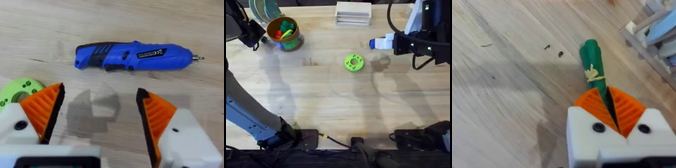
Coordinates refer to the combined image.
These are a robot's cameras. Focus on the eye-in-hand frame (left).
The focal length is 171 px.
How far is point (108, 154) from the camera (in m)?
0.30
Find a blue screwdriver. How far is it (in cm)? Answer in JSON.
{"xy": [133, 55], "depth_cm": 28.5}
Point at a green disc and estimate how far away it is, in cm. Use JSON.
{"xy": [16, 91], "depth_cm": 30.6}
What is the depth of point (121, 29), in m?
0.34
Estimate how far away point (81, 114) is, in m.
0.31
